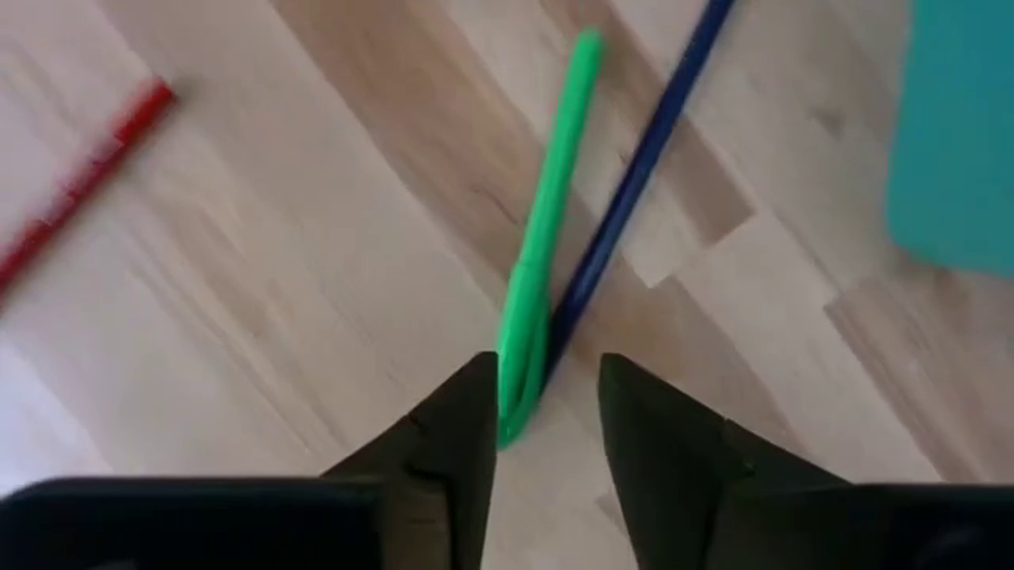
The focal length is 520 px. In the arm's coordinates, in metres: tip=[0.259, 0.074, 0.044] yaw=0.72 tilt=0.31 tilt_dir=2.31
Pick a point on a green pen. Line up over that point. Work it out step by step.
Green pen: pixel (523, 339)
Spot straight below the gripper: (544, 342)
Error right in the image: about -0.006 m
Error up in the image: about 0.001 m
Image right, in the arm's axes = (cos(yaw), sin(yaw)) = (cos(0.72), sin(0.72)) = (0.752, 0.659)
Image up, in the arm's axes = (-sin(yaw), cos(yaw)) = (-0.659, 0.752)
Move = error right * image right + error up * image up = -0.006 * (0.752, 0.659) + 0.001 * (-0.659, 0.752) = (-0.005, -0.003) m
New position = tip + move = (0.259, 0.074) + (-0.005, -0.003) = (0.254, 0.071) m
Distance to move = sqrt((-0.005)^2 + (-0.003)^2) = 0.006 m
Lined up to begin with (within 0.02 m)? 0.006 < 0.02, so yes
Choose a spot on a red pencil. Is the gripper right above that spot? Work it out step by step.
Red pencil: pixel (132, 125)
Spot straight below the gripper: (544, 342)
Error right in the image: about -0.131 m
Error up in the image: about 0.069 m
Image right, in the arm's axes = (cos(yaw), sin(yaw)) = (cos(0.72), sin(0.72)) = (0.752, 0.659)
Image up, in the arm's axes = (-sin(yaw), cos(yaw)) = (-0.659, 0.752)
Move = error right * image right + error up * image up = -0.131 * (0.752, 0.659) + 0.069 * (-0.659, 0.752) = (-0.144, -0.034) m
New position = tip + move = (0.259, 0.074) + (-0.144, -0.034) = (0.115, 0.040) m
Distance to move = sqrt((-0.144)^2 + (-0.034)^2) = 0.148 m
Lined up (within 0.02 m)? 0.148 >= 0.02, so no
